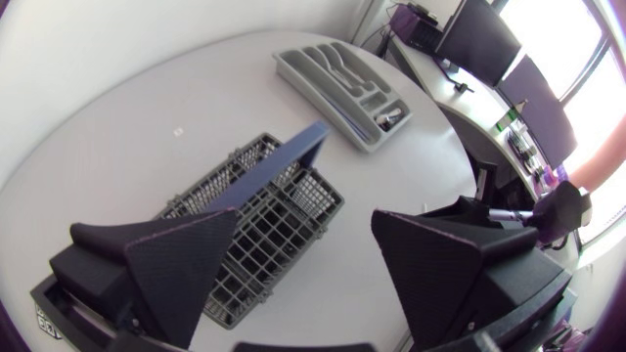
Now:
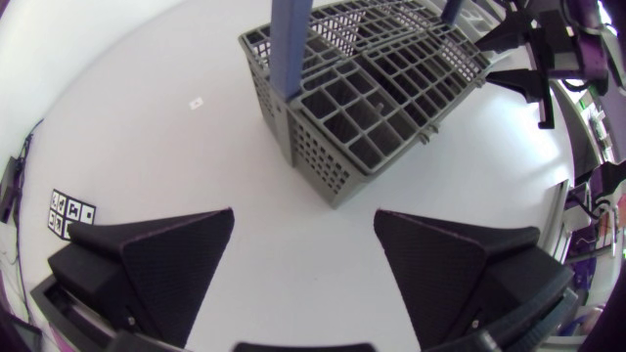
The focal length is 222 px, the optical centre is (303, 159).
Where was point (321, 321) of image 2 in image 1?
out of view
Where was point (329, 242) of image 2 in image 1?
[228, 332]
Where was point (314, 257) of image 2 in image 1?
[221, 342]
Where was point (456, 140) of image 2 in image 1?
[323, 245]
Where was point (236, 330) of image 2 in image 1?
out of view
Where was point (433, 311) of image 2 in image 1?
on the gripper
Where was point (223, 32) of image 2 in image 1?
[129, 154]
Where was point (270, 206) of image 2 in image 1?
hidden
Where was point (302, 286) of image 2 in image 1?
out of view
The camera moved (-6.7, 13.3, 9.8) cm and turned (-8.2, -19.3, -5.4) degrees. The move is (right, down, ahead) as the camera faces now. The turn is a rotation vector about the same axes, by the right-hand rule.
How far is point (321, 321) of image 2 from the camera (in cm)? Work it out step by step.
Match in image 1: out of view, so can't triangulate
Estimated depth ≈ 17.7 cm
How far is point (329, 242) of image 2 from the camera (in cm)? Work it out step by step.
Match in image 1: (228, 332)
Lens distortion: too large to triangulate
Estimated depth ≈ 20.9 cm
